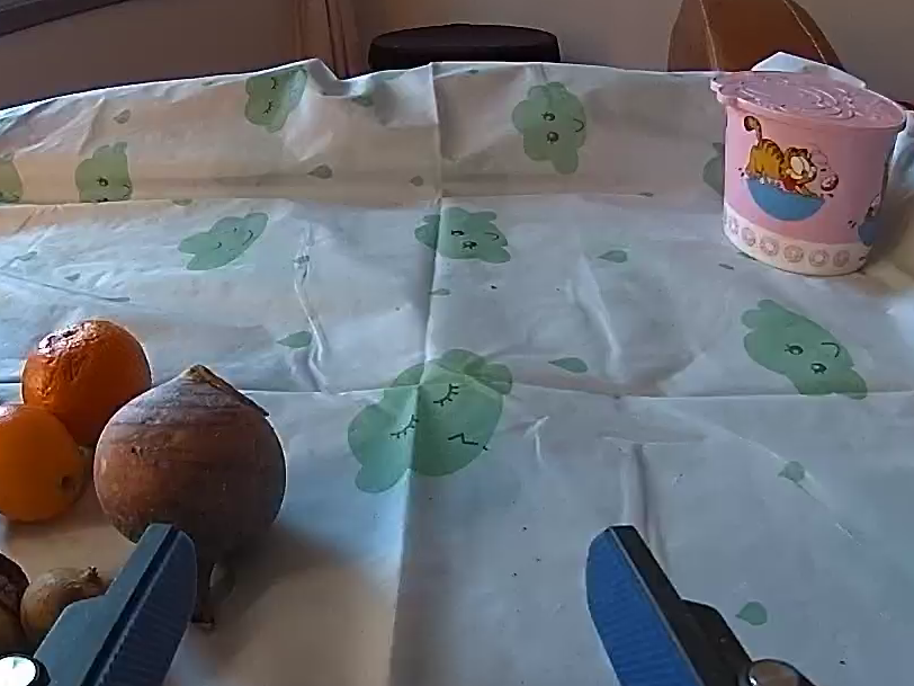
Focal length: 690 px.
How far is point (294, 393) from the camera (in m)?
0.24
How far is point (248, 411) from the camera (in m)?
0.17
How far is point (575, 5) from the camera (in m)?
2.13
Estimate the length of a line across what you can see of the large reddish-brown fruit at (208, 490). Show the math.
Real span ≈ 4.6 cm
Opposite edges: (131, 399), (252, 542)
Span in the image = √((252 - 131)² + (542 - 399)²) = 187 px
